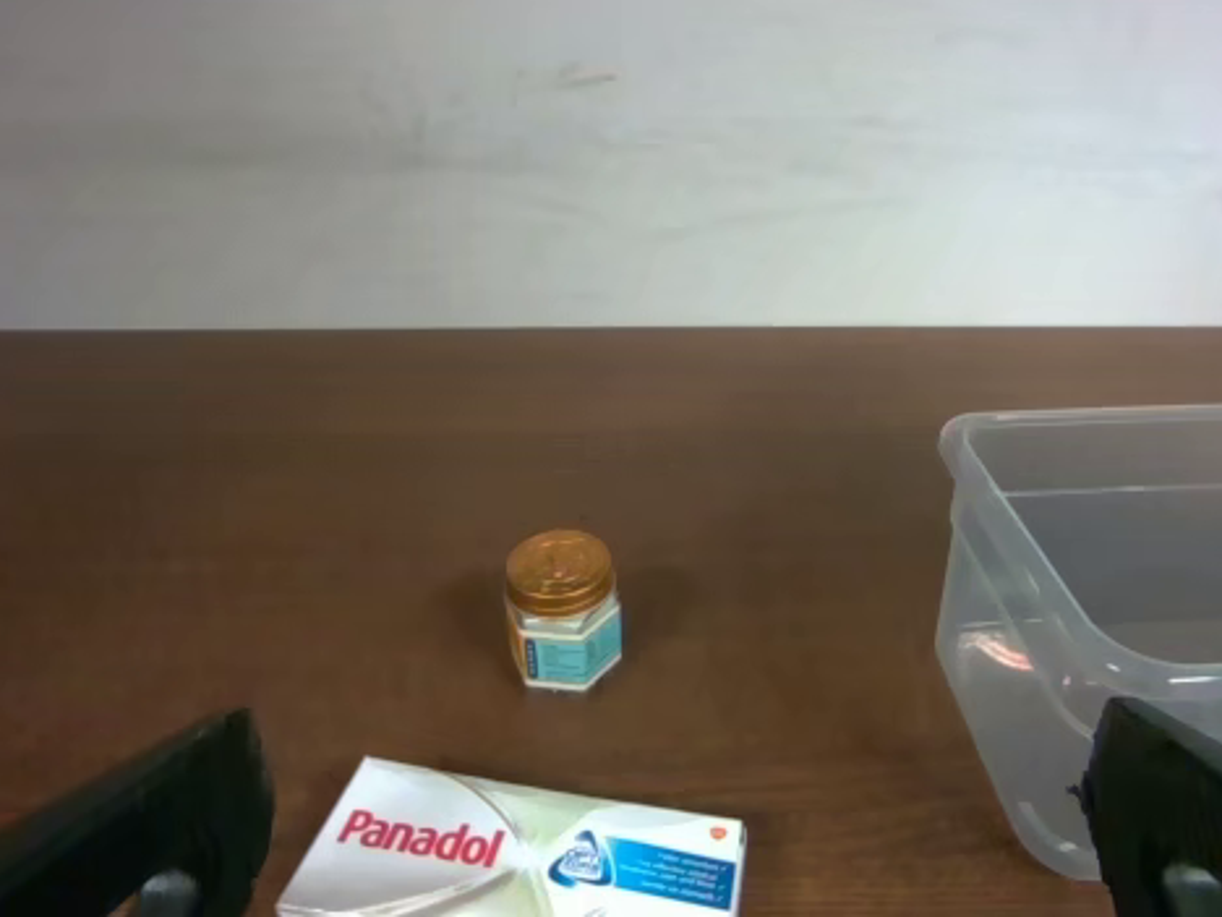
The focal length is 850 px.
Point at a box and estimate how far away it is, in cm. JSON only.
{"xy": [442, 842], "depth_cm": 23.8}
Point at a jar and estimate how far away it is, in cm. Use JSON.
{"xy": [560, 568], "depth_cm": 30.9}
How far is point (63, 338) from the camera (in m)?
0.608
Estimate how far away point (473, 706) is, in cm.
31.7
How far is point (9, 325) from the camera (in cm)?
61.7
